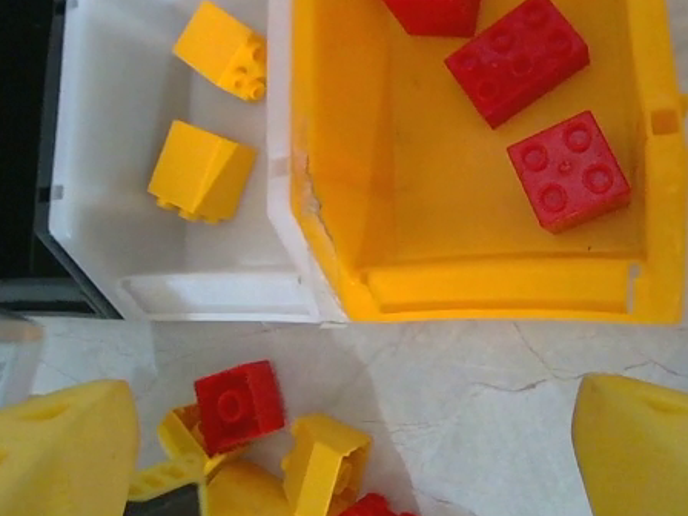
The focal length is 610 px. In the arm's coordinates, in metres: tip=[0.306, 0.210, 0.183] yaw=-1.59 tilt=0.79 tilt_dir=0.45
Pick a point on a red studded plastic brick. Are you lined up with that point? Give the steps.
Red studded plastic brick: at (532, 49)
Spot straight below the gripper: (527, 353)
Offset right in the image ≈ 0.015 m
Offset up in the image ≈ 0.119 m
Image right, in the arm's axes = (cos(yaw), sin(yaw)) = (cos(-1.59), sin(-1.59)) = (-0.019, -1.000)
Image up, in the arm's axes = (-sin(yaw), cos(yaw)) = (1.000, -0.019)
Move = offset right × image right + offset up × image up = 0.015 × (-0.019, -1.000) + 0.119 × (1.000, -0.019) = (0.119, -0.017) m
New position = tip + move = (0.306, 0.210) + (0.119, -0.017) = (0.425, 0.193) m
Distance to move = √(0.119² + (-0.017)²) = 0.120 m
Lined up (within 0.02 m)? 0.120 ≥ 0.02, so no
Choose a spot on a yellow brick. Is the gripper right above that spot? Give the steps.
Yellow brick: at (215, 42)
Spot straight below the gripper: (527, 353)
Offset right in the image ≈ -0.132 m
Offset up in the image ≈ 0.147 m
Image right, in the arm's axes = (cos(yaw), sin(yaw)) = (cos(-1.59), sin(-1.59)) = (-0.019, -1.000)
Image up, in the arm's axes = (-sin(yaw), cos(yaw)) = (1.000, -0.019)
Move = offset right × image right + offset up × image up = -0.132 × (-0.019, -1.000) + 0.147 × (1.000, -0.019) = (0.150, 0.129) m
New position = tip + move = (0.306, 0.210) + (0.150, 0.129) = (0.456, 0.339) m
Distance to move = √(0.150² + 0.129²) = 0.198 m
Lined up (within 0.02 m)? 0.198 ≥ 0.02, so no
